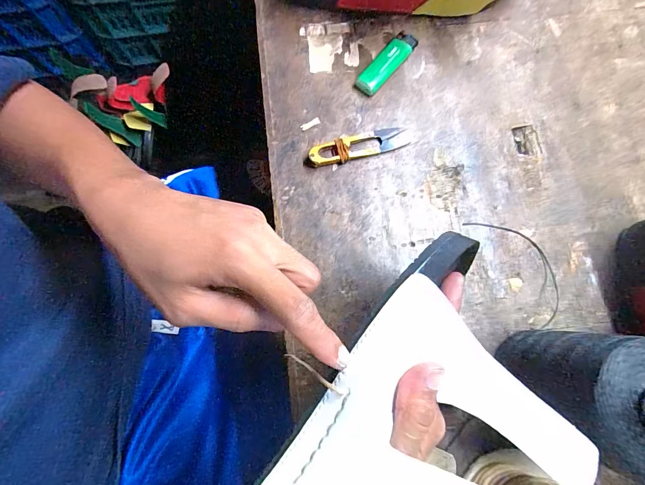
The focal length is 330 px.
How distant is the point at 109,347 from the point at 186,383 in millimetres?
92

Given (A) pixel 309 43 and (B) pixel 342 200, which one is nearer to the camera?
(B) pixel 342 200

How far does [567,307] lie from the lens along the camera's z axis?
0.978 ft

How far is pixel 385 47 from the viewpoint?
33.7 centimetres

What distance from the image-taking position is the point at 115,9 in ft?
2.129

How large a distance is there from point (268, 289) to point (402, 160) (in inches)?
8.26

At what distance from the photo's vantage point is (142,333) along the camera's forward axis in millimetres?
363

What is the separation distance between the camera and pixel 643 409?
0.613ft

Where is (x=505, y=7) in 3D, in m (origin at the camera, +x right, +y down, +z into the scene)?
(0.200, -0.256, 0.357)

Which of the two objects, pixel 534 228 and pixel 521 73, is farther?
pixel 521 73

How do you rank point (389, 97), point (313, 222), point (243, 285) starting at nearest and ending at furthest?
point (243, 285) < point (313, 222) < point (389, 97)

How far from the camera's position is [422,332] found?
188 mm

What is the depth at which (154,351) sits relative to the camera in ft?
1.209

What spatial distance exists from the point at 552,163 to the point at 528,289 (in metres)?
0.129

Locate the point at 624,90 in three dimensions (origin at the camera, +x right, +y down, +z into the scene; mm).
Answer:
(311, -157, 344)

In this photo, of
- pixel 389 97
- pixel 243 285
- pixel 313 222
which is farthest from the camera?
pixel 389 97

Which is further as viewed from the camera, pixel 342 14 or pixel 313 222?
pixel 342 14

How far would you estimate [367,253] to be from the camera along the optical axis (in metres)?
0.301

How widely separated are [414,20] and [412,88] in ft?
0.284

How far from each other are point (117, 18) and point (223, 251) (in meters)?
0.788

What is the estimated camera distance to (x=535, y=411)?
195mm

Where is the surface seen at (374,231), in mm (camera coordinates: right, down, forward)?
(48, -11, 305)

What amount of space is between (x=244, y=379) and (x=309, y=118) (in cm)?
30.5
